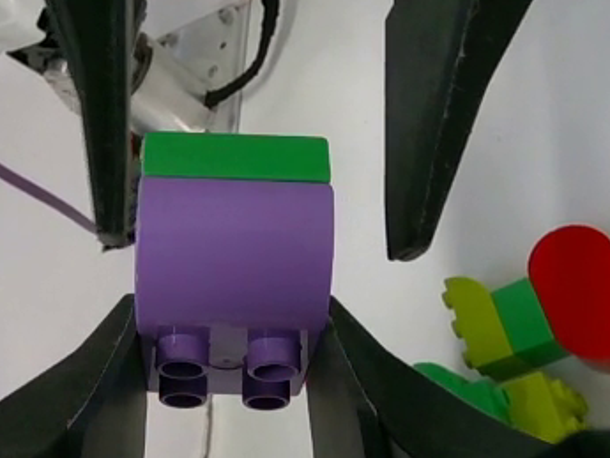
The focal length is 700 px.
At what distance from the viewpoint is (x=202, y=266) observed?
110 mm

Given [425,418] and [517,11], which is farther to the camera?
[517,11]

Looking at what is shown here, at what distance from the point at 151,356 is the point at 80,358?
0.021 m

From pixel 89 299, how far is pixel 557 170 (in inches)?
14.11

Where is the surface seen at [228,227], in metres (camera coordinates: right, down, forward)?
(-0.012, 0.000, 0.110)

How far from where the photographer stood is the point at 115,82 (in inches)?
4.87

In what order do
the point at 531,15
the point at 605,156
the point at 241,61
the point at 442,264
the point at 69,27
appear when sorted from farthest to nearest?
1. the point at 241,61
2. the point at 531,15
3. the point at 442,264
4. the point at 605,156
5. the point at 69,27

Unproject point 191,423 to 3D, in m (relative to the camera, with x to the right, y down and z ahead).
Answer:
(-0.073, 0.124, 0.443)

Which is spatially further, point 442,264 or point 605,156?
point 442,264

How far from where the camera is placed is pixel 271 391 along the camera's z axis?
0.422 ft

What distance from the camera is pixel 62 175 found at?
0.636 meters

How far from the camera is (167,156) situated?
11.3 cm

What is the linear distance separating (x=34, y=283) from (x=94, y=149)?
0.511 metres

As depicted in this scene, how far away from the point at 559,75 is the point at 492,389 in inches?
7.58

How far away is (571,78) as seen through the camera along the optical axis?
39.0 cm

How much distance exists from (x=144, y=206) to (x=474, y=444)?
61 mm

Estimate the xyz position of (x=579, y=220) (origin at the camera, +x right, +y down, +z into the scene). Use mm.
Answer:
(136, -5, 360)

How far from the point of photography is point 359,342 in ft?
0.377

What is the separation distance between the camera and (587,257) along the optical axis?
31.9cm

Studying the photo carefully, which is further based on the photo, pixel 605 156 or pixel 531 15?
pixel 531 15

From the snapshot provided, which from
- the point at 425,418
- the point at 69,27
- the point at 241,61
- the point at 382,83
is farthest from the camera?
the point at 241,61

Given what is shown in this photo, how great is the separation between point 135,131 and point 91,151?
1.319ft

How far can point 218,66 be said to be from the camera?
1.795 ft
